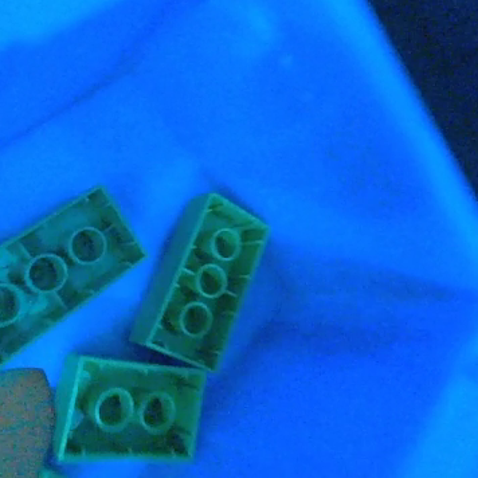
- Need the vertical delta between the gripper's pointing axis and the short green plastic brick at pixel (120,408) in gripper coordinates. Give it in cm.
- Nudge it 7.4 cm down.
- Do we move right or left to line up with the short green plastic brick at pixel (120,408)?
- Pretty sure it's left.
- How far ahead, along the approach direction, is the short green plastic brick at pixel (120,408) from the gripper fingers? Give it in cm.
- About 6.2 cm, forward only.
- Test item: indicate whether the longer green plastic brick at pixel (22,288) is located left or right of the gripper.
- Left, as far as I can tell.
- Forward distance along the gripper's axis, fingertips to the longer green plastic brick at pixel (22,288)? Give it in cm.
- 7.1 cm or so.
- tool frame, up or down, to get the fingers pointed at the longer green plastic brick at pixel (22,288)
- Shift down.
